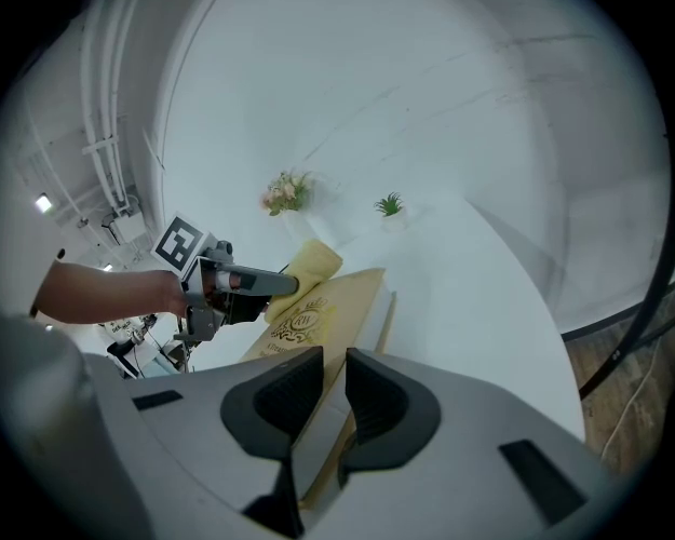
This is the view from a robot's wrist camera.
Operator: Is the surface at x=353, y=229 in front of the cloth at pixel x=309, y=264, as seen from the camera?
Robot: Nope
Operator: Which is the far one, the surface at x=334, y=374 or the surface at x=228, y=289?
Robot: surface at x=228, y=289
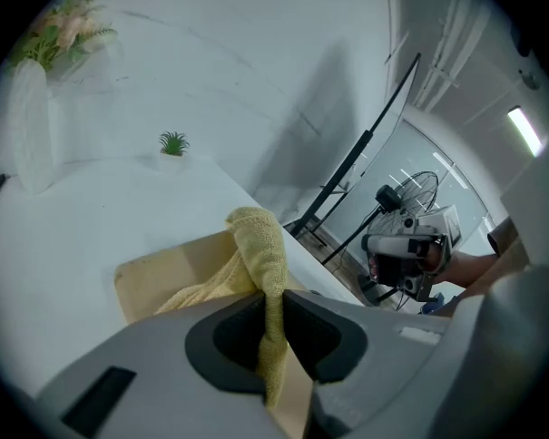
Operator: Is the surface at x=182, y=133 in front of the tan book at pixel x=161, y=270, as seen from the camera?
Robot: Nope
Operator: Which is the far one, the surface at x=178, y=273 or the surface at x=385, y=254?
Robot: surface at x=385, y=254
